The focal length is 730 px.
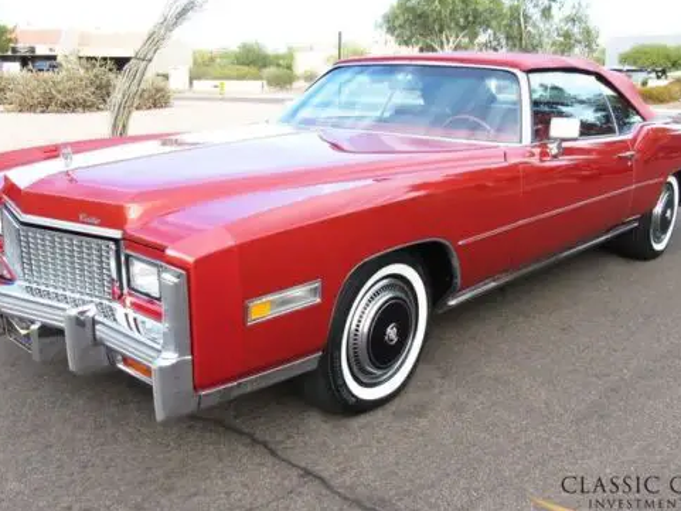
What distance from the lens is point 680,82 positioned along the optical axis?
3323cm

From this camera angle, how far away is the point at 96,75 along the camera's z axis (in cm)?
2078

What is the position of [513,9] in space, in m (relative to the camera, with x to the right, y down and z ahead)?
(9.23, -13.18, 39.01)

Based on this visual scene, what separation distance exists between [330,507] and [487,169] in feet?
5.75

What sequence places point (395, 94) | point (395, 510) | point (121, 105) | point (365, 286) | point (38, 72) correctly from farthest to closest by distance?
point (38, 72)
point (121, 105)
point (395, 94)
point (365, 286)
point (395, 510)

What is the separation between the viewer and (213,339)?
7.61ft

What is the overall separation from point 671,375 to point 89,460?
2665 mm

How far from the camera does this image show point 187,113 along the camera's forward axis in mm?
20952

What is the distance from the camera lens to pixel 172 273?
2.24 m

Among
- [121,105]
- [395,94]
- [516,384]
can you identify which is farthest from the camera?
[121,105]

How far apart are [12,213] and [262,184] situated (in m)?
1.04

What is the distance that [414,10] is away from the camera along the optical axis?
34564 millimetres

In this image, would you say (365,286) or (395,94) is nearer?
(365,286)

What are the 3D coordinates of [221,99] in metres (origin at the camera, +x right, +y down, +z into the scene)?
(-5.61, -7.35, 34.03)

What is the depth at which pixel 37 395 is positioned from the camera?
3.28 m

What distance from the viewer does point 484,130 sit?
383 cm

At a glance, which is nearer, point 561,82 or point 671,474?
point 671,474

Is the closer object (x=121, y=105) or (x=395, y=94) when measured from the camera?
(x=395, y=94)

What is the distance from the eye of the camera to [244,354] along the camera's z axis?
7.97 ft

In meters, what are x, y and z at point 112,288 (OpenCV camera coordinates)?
(-0.83, 0.12, 2.62)

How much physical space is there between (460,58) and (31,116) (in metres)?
17.2

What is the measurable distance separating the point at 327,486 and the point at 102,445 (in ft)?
3.05

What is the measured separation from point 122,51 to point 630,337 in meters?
62.0
